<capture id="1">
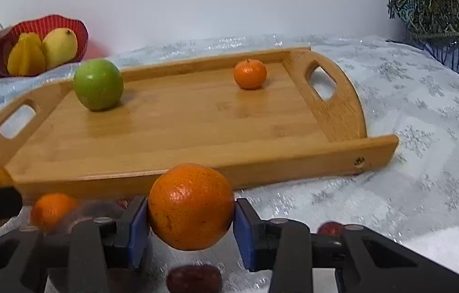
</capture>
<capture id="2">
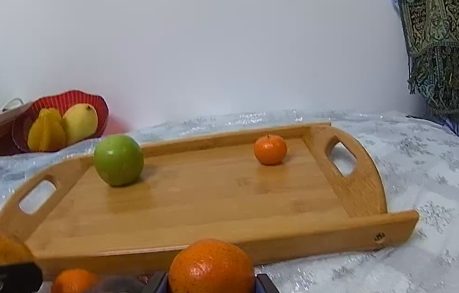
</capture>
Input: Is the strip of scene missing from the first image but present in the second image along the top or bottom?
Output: top
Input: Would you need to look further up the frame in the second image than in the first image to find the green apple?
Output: no
